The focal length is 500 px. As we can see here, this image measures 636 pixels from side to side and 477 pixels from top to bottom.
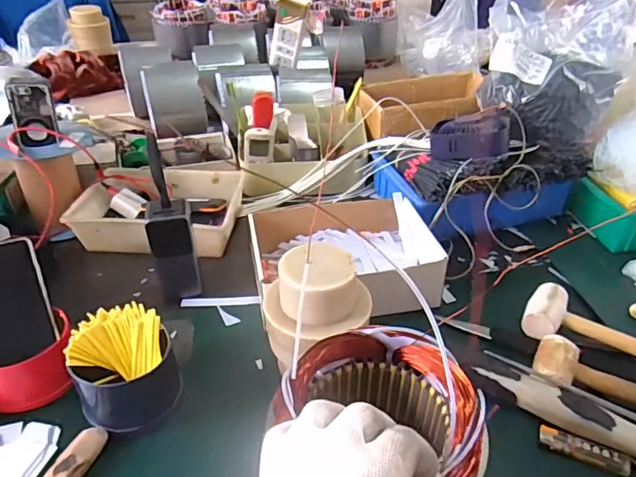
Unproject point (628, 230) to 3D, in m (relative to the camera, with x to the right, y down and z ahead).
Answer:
(0.481, -0.013, 0.759)

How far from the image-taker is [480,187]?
0.743 meters

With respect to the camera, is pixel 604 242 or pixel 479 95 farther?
pixel 479 95

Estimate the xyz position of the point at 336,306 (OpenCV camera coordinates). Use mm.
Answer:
(18, 67, 490)

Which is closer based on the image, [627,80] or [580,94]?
[580,94]

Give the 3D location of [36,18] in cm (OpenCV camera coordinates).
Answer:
(-79.3, -61.6, 149.5)

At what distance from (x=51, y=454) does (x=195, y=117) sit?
748 millimetres

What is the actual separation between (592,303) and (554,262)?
0.324 feet

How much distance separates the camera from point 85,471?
0.473 metres

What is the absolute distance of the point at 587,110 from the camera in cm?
79.9

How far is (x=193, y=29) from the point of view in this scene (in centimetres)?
143.5

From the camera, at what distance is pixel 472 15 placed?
1.356 m

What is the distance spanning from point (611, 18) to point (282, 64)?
24.14 inches

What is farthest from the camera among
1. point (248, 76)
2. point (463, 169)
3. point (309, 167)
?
point (248, 76)

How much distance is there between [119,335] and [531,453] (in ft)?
1.473

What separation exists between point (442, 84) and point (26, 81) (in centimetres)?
75.9

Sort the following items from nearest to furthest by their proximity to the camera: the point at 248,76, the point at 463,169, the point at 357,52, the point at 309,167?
the point at 463,169 → the point at 309,167 → the point at 248,76 → the point at 357,52

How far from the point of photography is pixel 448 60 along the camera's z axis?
1.360 meters

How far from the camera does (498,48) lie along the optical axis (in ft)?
2.763

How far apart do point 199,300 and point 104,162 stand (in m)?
0.391

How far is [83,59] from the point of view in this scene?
137.1 cm

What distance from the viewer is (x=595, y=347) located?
596 millimetres
